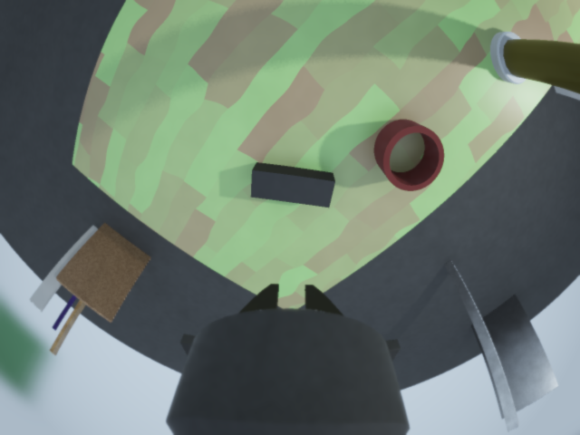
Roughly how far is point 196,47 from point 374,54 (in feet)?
0.803

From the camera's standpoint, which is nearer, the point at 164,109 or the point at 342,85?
the point at 342,85

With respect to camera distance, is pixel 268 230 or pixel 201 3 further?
pixel 268 230

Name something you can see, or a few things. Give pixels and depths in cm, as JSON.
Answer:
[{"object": "block", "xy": [292, 184], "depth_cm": 32.3}]

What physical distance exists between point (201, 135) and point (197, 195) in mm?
108

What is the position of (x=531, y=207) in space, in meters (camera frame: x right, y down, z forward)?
(1.773, -0.077, 1.042)

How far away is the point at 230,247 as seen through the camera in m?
0.442

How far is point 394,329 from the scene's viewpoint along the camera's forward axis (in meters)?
1.847

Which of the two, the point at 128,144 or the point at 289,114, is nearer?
the point at 289,114

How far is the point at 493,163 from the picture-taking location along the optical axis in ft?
3.081

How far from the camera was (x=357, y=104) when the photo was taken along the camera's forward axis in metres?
0.284

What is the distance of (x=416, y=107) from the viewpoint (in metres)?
0.274

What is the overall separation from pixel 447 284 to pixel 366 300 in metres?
0.677

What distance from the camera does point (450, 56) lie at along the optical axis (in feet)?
0.726

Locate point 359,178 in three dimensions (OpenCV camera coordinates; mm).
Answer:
(107, -61, 345)

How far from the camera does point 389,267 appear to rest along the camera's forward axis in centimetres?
139.9

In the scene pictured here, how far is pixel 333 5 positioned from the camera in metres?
0.208

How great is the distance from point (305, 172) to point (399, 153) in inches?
5.77
